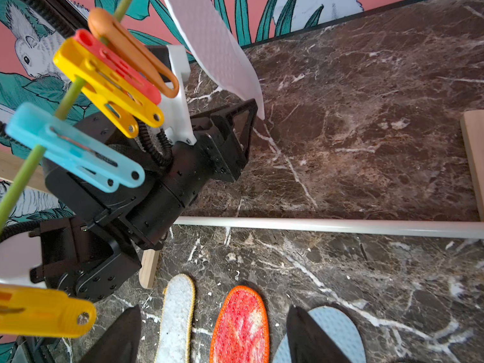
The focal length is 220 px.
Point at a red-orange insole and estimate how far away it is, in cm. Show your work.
Pixel: (241, 337)
Endpoints: (213, 332), (268, 334)
Size in pixels = sqrt((268 - 213)**2 + (334 - 332)**2) = 55 px
Actual size ~ 7.2 cm
Distance from the camera = focal length * actual size / size in pixels = 220 * 7.2 / 55 = 28.8 cm
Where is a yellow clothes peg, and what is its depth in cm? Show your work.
Pixel: (121, 101)
Endpoints: (95, 104), (119, 75)
Size in pixels = sqrt((119 - 95)**2 + (104 - 75)**2) = 38 px
Actual size ~ 2.1 cm
Distance from the camera = focal length * actual size / size in pixels = 220 * 2.1 / 38 = 12.2 cm
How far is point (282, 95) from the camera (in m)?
0.354
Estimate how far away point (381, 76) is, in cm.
27.9
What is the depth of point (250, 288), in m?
0.278
